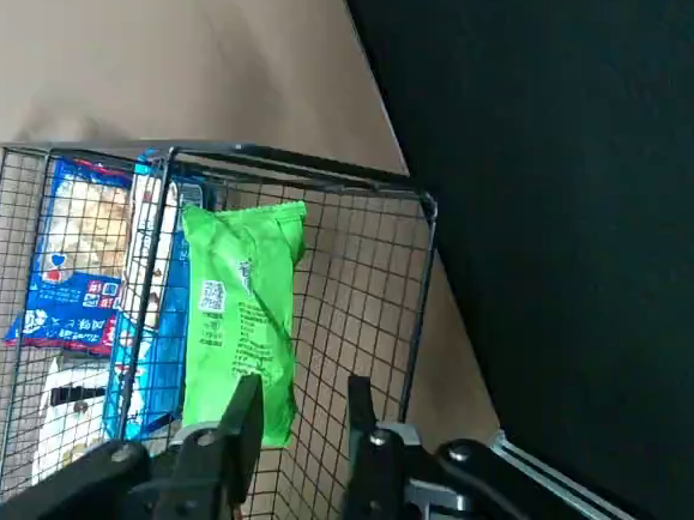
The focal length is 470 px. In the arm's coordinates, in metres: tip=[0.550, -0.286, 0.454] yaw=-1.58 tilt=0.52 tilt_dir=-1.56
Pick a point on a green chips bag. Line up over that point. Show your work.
Green chips bag: pixel (242, 315)
Going straight down, the gripper lands at: (282, 374)
Error right in the image ~ -0.012 m
Error up in the image ~ 0.022 m
Image right, in the arm's axes = (cos(yaw), sin(yaw)) = (cos(-1.58), sin(-1.58)) = (-0.009, -1.000)
Image up, in the arm's axes = (-sin(yaw), cos(yaw)) = (1.000, -0.009)
Move = error right * image right + error up * image up = -0.012 * (-0.009, -1.000) + 0.022 * (1.000, -0.009) = (0.022, 0.012) m
New position = tip + move = (0.550, -0.286) + (0.022, 0.012) = (0.572, -0.274) m
Distance to move = sqrt(0.022**2 + 0.012**2) = 0.025 m
Lined up already (within 0.02 m)? 0.025 >= 0.02, so no
